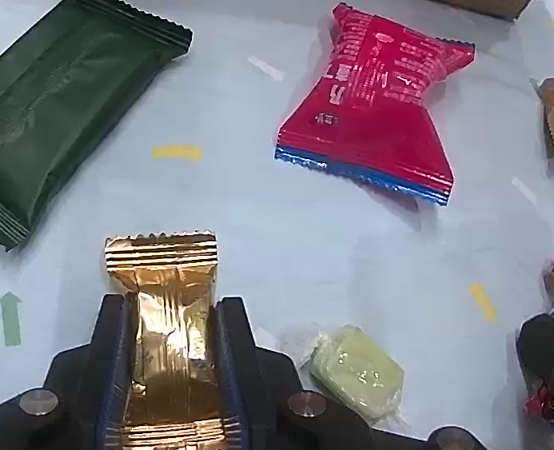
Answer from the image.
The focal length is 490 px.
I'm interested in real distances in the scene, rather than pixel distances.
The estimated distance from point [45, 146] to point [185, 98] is 49 mm.
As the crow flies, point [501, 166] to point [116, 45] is 147 mm.
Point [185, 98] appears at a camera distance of 155 mm.
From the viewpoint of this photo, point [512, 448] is 134 mm away.
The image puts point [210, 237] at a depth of 129 mm.
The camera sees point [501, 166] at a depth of 177 mm.
